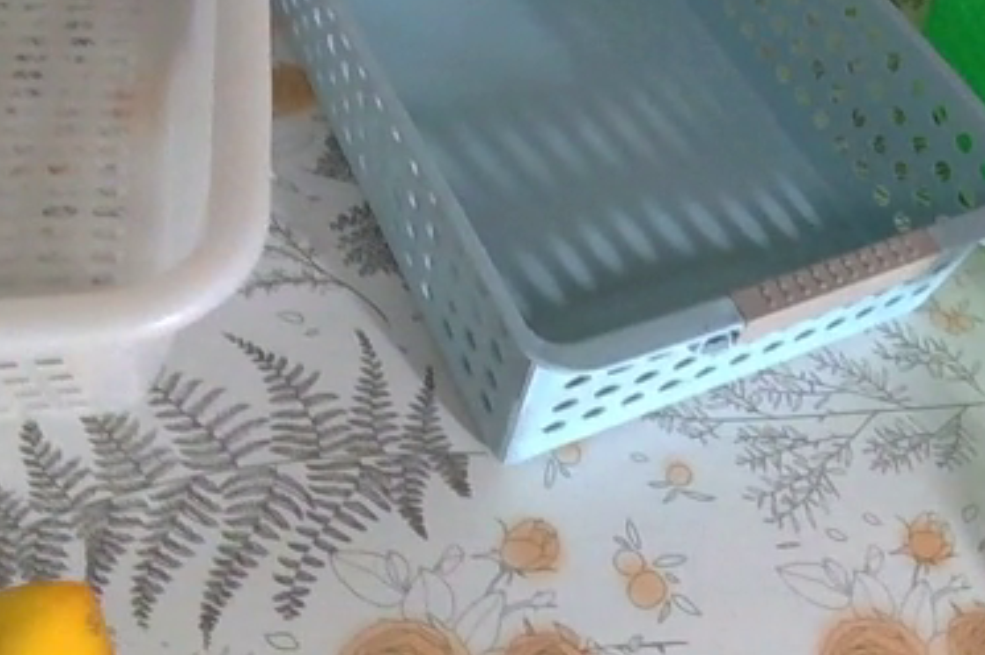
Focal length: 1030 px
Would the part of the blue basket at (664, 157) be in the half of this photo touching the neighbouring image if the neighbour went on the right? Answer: yes
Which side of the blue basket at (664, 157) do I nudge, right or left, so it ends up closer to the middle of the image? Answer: right
